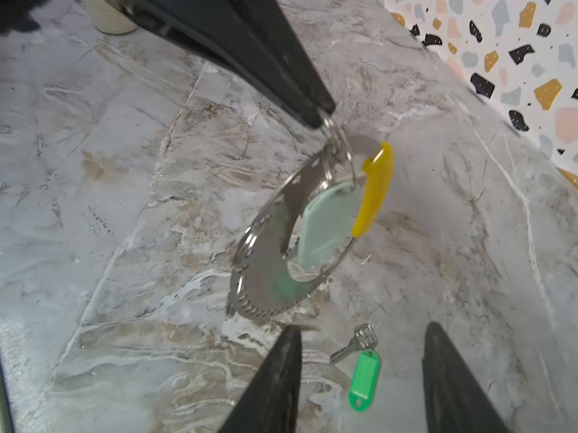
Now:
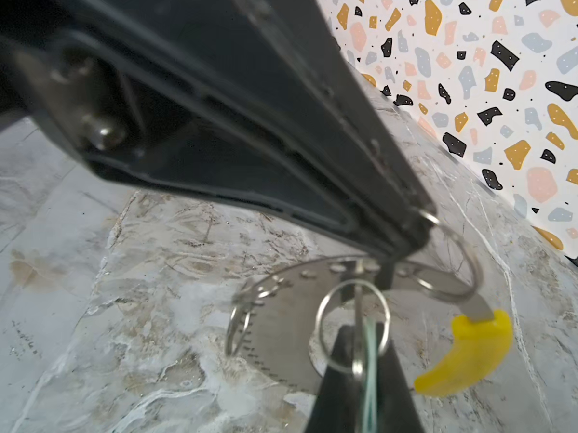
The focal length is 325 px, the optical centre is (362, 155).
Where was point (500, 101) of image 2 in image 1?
[534, 38]
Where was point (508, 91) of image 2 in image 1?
[543, 27]
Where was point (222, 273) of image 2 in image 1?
[260, 184]
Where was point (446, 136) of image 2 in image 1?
[474, 77]
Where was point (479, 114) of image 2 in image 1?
[510, 53]
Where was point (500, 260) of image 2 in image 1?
[520, 194]
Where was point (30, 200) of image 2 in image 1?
[91, 111]
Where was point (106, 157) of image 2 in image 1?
moved
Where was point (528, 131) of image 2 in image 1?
[560, 69]
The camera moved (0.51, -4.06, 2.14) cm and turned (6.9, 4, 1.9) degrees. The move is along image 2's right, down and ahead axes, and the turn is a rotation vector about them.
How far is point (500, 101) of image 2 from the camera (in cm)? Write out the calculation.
In image 1: (534, 38)
Lens distortion: small, but non-square pixels can throw off triangulation
Depth by eye ≈ 59.5 cm
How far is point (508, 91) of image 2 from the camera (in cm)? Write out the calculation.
In image 1: (543, 27)
Lens distortion: small, but non-square pixels can throw off triangulation
Depth by eye ≈ 58.1 cm
